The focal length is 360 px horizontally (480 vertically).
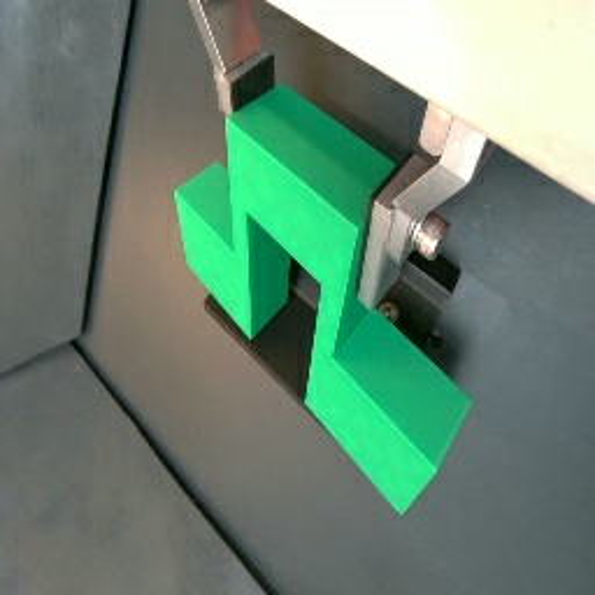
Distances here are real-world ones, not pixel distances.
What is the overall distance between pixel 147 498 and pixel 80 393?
0.348ft

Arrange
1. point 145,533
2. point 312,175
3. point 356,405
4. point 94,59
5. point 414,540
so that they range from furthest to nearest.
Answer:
point 145,533
point 94,59
point 414,540
point 356,405
point 312,175

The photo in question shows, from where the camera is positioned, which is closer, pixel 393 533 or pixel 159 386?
pixel 393 533

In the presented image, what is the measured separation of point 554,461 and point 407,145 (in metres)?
0.142

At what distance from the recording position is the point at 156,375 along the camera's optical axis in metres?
0.318

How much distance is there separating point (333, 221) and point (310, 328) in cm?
11.0

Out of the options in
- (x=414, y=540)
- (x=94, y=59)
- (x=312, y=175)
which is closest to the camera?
(x=312, y=175)

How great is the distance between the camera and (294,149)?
0.128 meters

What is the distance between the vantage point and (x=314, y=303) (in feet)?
0.739

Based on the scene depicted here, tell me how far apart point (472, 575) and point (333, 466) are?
0.092 metres

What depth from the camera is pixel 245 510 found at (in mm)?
291

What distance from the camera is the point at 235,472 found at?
289 millimetres

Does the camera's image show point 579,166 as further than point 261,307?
No

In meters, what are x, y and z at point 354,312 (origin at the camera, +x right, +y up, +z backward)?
(0.026, -0.005, -0.147)

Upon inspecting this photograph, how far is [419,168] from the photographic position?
10.7 centimetres

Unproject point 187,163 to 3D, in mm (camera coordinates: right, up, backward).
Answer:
(-76, 74, -266)

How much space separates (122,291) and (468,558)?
304 mm

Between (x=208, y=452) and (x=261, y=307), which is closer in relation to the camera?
(x=261, y=307)

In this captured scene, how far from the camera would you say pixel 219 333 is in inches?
10.84

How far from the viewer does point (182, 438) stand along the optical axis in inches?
12.37

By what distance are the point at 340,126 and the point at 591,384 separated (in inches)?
5.87

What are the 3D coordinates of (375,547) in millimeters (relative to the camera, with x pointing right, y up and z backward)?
(56, -124, -238)

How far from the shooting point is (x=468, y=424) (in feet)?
0.651
